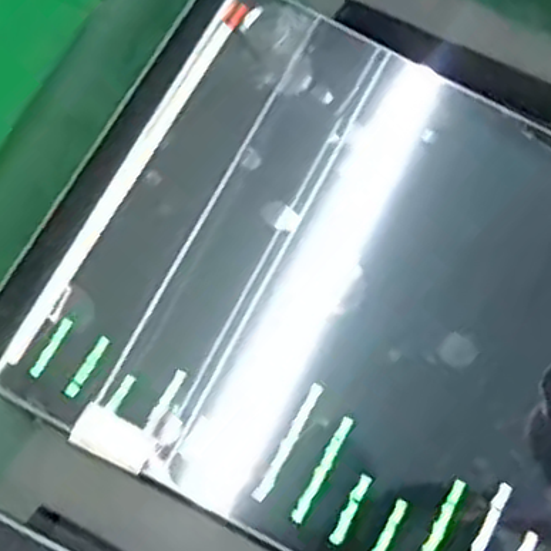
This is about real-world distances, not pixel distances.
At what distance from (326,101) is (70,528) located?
0.538 feet

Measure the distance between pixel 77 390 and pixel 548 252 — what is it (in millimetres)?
160

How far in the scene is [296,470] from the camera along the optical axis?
0.29 m

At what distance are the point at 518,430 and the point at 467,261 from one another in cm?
5.8

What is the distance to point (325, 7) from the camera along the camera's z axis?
0.35 meters

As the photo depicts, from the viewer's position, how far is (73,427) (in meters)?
0.29

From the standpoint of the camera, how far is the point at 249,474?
285mm

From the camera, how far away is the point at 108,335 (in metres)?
0.30

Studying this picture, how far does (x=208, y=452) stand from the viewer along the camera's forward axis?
0.29 metres

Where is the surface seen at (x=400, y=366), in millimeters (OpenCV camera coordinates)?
(41, 29, 296)

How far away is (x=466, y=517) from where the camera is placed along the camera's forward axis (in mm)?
282

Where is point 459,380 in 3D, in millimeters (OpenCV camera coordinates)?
(59, 34, 294)

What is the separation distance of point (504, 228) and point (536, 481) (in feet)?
0.28

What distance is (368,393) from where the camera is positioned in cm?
29.3

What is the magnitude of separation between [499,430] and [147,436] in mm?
111

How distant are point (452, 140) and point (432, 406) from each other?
9.2cm

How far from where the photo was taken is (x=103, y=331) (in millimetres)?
298

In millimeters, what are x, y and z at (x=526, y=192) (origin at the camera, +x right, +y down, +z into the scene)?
(86, -28, 312)

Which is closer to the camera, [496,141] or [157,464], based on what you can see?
[157,464]

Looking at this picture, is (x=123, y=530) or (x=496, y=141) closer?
(x=123, y=530)
